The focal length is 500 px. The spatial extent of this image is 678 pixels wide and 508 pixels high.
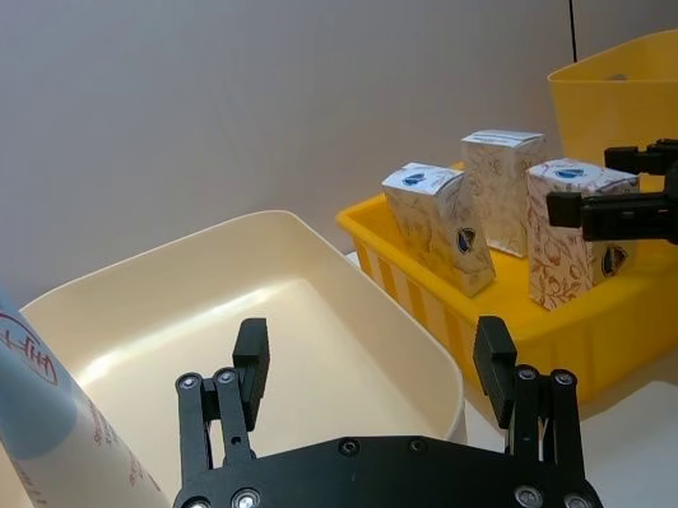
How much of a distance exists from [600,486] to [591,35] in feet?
1.685

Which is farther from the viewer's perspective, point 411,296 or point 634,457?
point 411,296

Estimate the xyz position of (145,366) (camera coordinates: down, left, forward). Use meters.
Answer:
(0.096, 0.165, 0.437)

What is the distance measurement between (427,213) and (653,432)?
0.188 m

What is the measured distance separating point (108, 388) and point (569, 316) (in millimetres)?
361

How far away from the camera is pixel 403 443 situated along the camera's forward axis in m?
0.126

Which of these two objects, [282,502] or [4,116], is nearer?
[282,502]

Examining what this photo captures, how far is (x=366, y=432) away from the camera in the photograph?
306mm

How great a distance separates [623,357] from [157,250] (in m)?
0.374

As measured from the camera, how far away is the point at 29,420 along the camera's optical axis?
0.185 meters

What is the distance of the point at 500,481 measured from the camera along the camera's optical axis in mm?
115

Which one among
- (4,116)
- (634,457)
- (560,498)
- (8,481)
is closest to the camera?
(560,498)

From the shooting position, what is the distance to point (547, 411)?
0.149m

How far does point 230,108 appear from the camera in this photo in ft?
1.456

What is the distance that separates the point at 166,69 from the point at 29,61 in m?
0.098

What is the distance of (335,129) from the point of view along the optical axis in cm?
48.5

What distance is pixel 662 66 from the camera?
1.821 feet

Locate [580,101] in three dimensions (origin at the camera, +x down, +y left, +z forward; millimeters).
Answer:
(-143, -225, 454)

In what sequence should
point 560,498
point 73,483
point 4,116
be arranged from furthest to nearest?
point 4,116 > point 73,483 > point 560,498

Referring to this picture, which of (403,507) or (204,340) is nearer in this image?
(403,507)

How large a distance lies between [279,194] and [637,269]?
1.057 ft

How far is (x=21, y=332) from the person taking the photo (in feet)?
0.698

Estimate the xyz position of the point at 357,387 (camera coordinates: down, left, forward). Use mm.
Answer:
(90, -13, 341)
